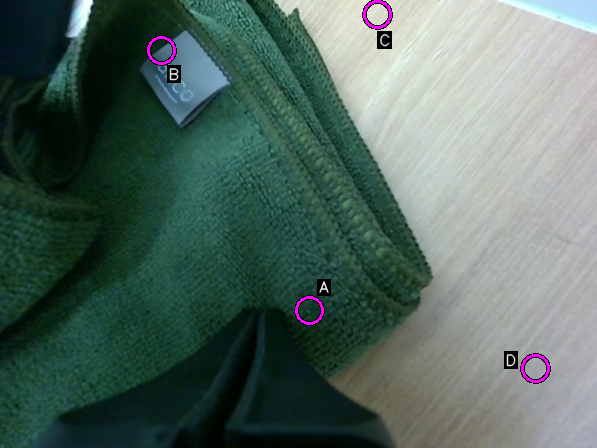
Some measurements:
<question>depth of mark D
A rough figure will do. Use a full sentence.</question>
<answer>Along the camera's viewing axis, mark D is 4 in out.</answer>
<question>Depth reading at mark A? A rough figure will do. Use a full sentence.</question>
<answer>Mark A appears at a camera distance of 4 in.</answer>
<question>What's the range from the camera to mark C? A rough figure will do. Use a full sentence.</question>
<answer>Looking through the camera, mark C is about 6 in away.</answer>
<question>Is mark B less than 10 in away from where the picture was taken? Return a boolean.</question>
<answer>true</answer>
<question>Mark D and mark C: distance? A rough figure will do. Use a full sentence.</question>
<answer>The distance separating mark D and mark C is roughly 6 in.</answer>
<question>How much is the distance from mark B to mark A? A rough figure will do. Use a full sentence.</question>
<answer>Mark A lies at a distance from mark B of about 4 in.</answer>
